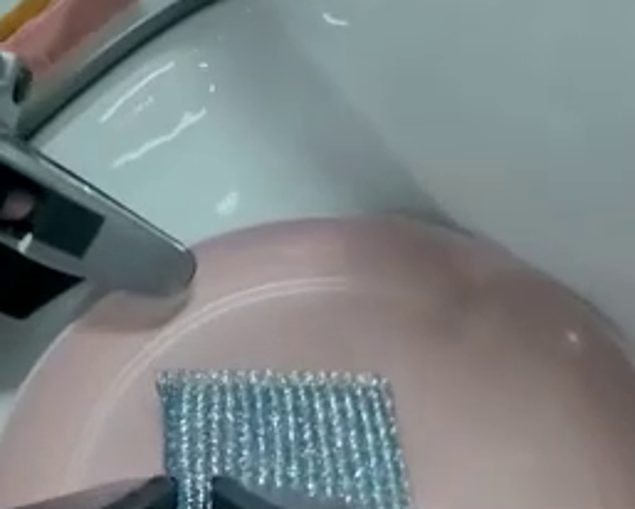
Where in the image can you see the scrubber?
[290,431]

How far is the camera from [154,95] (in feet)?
0.686

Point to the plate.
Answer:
(537, 396)

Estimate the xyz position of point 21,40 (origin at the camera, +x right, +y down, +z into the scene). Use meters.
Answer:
(-0.759, -0.638, 0.761)

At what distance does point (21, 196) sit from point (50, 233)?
0.017 metres

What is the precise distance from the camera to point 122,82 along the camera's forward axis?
0.201 m

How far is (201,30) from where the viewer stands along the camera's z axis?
0.697 ft

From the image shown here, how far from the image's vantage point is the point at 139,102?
20.6cm

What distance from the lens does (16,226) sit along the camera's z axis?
0.104 m

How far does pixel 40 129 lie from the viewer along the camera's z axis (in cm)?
18.0

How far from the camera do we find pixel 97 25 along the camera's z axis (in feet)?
2.917

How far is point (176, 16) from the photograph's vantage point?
0.206m

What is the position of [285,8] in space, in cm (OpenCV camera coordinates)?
(-1.1, -13.9, 20.0)
